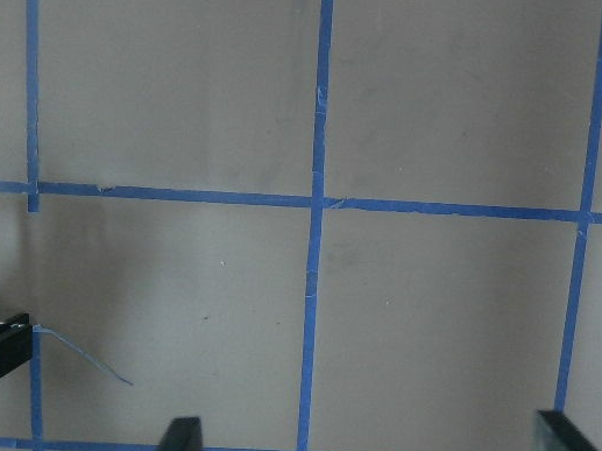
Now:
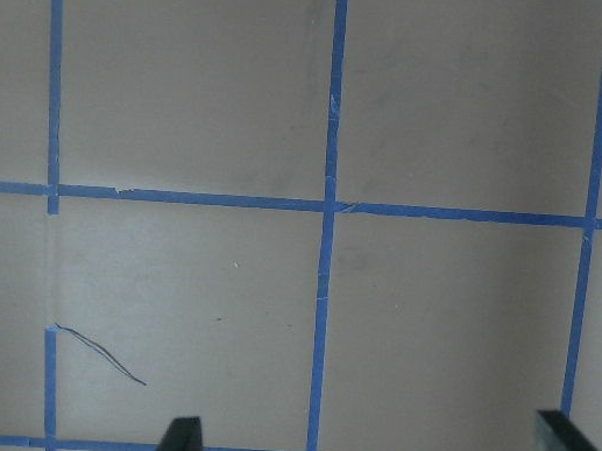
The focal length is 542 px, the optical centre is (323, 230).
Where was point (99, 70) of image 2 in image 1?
[77, 63]
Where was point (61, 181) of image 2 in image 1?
[41, 178]
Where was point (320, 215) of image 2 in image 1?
[308, 211]
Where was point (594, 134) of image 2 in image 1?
[589, 125]
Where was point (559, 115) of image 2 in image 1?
[553, 106]
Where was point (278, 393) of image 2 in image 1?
[268, 392]
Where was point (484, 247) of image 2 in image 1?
[477, 243]
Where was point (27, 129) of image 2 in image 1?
[4, 126]
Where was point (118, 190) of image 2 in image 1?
[99, 187]
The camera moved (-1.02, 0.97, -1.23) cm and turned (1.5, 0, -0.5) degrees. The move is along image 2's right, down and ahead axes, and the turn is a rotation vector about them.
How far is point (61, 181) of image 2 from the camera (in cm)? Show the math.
In image 1: (41, 178)
Lens distortion: small
With the camera's turn undone = (41, 178) rotated by (-1.5, 0, 0.5) degrees = (42, 190)
Parallax in x = 42 - 61 = -19 px
Pixels from centre = 42 - 323 = -281 px
Depth = (focal length * move right - pixels from centre * move ahead) / parallax = (542 * (-1.02) - (-281) * (-1.23)) / (-19) = (-552.84 - 345.63) / (-19) = -898.47 / (-19) = 47.3 cm
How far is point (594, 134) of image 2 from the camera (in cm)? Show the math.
In image 1: (589, 125)
Lens distortion: small
With the camera's turn undone = (589, 125) rotated by (-1.5, 0, 0.5) degrees = (589, 142)
Parallax in y = 142 - 134 = 8 px, too small to triangulate
Estimated depth ≈ 48.5 cm
